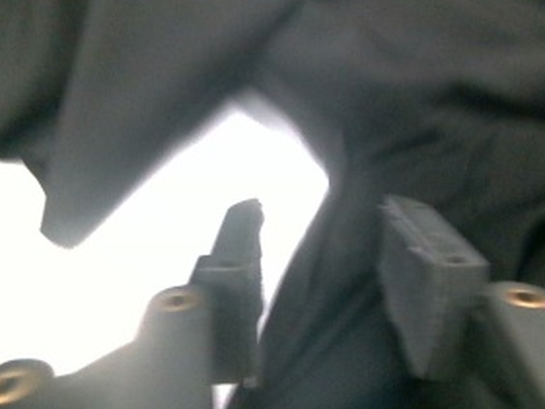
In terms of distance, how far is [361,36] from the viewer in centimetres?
15.5

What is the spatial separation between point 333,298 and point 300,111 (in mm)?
72

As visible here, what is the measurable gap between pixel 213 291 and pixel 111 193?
8.5 cm

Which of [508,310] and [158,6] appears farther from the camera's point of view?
[158,6]

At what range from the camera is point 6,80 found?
0.153 metres

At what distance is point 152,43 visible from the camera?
148 millimetres

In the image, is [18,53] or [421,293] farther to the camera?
[18,53]

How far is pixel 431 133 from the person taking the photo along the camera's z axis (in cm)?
13.2

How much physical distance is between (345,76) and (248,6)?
45mm

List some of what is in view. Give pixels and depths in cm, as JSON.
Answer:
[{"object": "cloth", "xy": [497, 119], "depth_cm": 13.0}]

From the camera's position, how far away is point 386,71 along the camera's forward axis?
14.0 cm

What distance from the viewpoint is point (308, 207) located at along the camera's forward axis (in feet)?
0.439

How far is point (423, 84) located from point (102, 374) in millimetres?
123

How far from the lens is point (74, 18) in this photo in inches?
6.41

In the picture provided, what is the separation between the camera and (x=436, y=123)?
5.20 inches

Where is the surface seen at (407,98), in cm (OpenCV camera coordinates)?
(4.4, -3.4, 13.5)

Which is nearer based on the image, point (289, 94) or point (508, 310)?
point (508, 310)

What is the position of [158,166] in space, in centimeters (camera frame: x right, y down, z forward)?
(-4.0, -1.3, 14.9)
